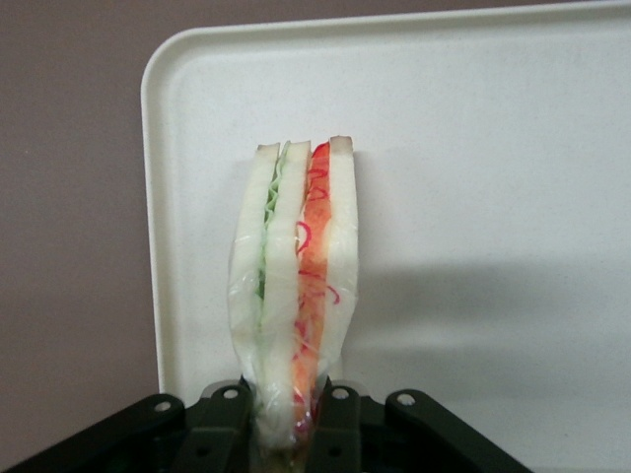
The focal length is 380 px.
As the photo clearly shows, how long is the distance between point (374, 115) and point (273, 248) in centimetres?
11.3

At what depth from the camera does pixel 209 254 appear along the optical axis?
21.8 centimetres

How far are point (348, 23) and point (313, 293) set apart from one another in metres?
0.15

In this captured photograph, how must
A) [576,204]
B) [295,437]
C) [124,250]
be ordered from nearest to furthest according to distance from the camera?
1. [295,437]
2. [576,204]
3. [124,250]

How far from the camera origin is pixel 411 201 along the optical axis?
0.21 m

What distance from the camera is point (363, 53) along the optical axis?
0.20m

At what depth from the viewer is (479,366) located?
212 mm

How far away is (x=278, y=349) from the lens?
0.12 m

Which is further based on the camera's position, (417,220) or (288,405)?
(417,220)

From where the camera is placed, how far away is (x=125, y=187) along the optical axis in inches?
8.81

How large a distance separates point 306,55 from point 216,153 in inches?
2.85

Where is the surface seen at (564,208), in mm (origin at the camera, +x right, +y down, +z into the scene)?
(132, -18, 203)

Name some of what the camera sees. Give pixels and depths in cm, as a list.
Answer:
- sandwich (297, 286): 12.7 cm

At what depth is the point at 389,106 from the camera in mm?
206

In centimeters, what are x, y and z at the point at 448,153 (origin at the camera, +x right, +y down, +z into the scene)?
(7.0, -4.8, 20.5)

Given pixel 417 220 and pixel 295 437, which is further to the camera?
pixel 417 220

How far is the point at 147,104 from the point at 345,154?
120 mm

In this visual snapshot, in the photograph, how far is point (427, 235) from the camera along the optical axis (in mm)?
209
